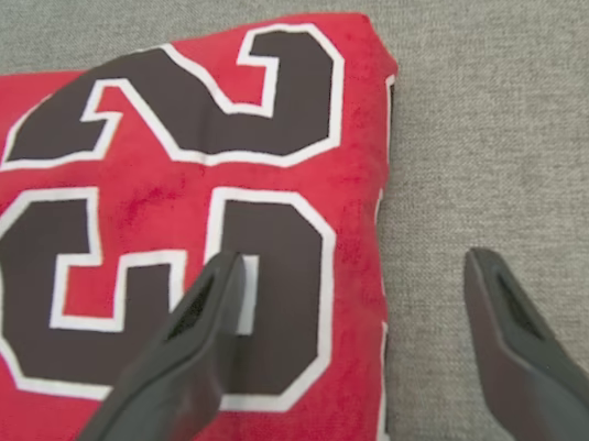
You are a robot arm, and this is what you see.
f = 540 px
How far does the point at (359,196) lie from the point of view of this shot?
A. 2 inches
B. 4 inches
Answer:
B. 4 inches
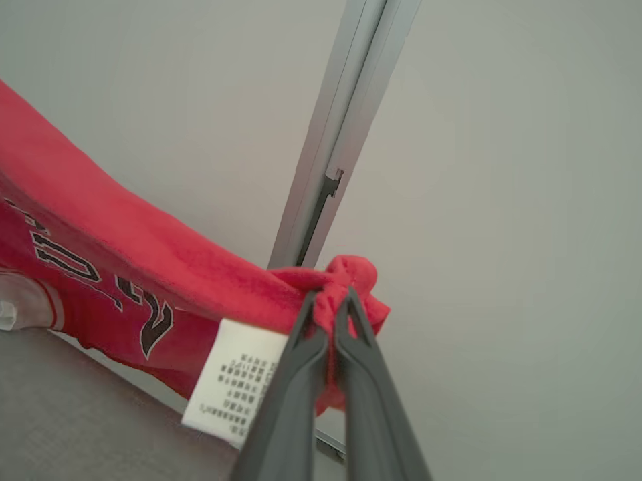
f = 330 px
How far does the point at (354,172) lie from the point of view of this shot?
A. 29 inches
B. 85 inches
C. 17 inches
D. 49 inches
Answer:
C. 17 inches
